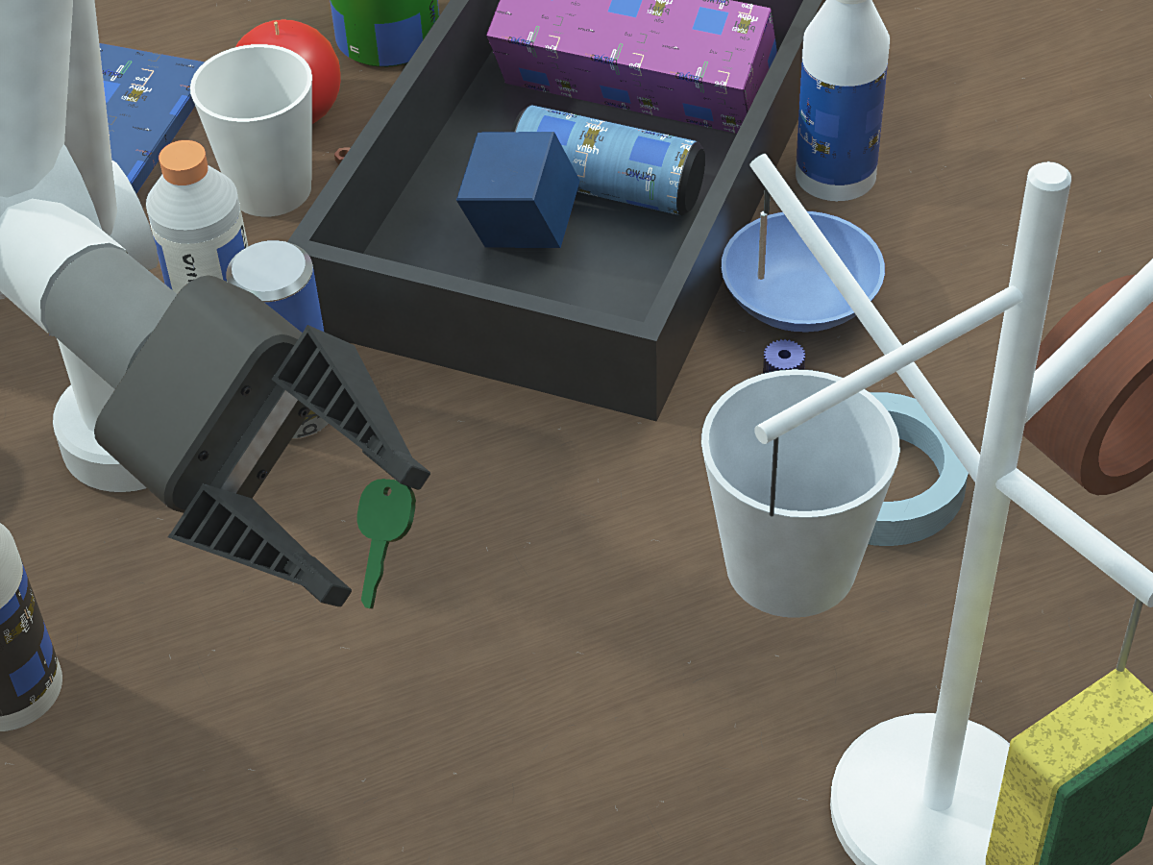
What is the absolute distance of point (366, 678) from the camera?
1242 millimetres

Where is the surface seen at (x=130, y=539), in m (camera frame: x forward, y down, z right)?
(1.318, 0.067, -0.280)

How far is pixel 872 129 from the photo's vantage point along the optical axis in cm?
146.8

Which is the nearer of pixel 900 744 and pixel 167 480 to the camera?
pixel 167 480

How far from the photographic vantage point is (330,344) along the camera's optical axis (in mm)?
906

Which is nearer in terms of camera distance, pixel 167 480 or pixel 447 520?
pixel 167 480

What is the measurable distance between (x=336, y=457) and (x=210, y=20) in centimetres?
48.3

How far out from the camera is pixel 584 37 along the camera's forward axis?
1523mm

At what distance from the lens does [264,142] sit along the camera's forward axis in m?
1.45

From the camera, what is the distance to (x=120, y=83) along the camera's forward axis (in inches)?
63.00

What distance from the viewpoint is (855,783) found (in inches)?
45.93

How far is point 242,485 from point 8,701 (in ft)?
1.13

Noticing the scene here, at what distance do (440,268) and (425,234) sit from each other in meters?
0.04

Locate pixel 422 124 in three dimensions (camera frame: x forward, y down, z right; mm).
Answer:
(1528, -224, -112)

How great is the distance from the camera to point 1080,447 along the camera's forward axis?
3.292ft

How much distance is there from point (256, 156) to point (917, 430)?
495 mm

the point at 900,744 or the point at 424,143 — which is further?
the point at 424,143
